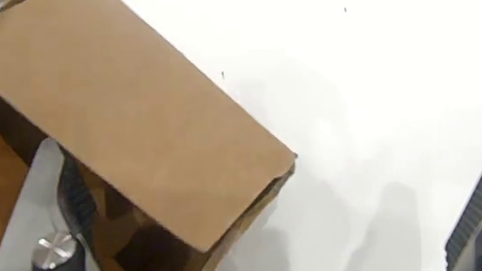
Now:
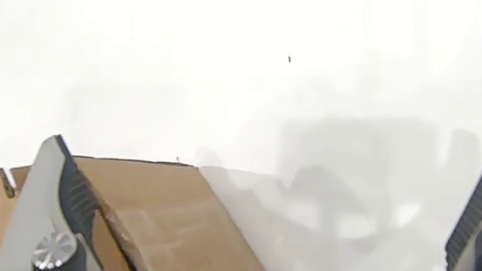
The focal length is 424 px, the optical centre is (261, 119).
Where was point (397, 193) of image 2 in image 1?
[444, 128]
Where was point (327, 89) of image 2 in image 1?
[382, 38]
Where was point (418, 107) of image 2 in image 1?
[461, 64]
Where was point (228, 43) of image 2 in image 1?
out of view
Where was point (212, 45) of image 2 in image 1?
out of view
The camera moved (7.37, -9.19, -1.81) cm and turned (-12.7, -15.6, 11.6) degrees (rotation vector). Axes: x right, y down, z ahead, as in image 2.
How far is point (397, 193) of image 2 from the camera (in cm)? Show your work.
Match in image 1: (444, 128)
Lens distortion: small
Without the rotation = (444, 128) rotated by (12.7, 15.6, -11.6) degrees = (600, -34)
Shift in y = -34 - 193 = -227 px
Pixels from centre = -34 - 119 = -153 px
Depth = (focal length * move down - pixels from centre * move ahead) / shift = (424 * (-9.19) - (-153) * (-1.81)) / (-227) = (-3896.56 - 276.93) / (-227) = -4173.49 / (-227) = 18.4 cm
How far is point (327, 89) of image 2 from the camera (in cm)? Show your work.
Match in image 1: (382, 38)
Lens distortion: small
Without the rotation = (382, 38) rotated by (12.7, 15.6, -11.6) degrees = (503, -125)
Shift in y = -125 - 89 = -214 px
Pixels from centre = -125 - 119 = -244 px
Depth = (focal length * move down - pixels from centre * move ahead) / shift = (424 * (-9.19) - (-244) * (-1.81)) / (-214) = (-3896.56 - 441.64) / (-214) = -4338.2 / (-214) = 20.3 cm
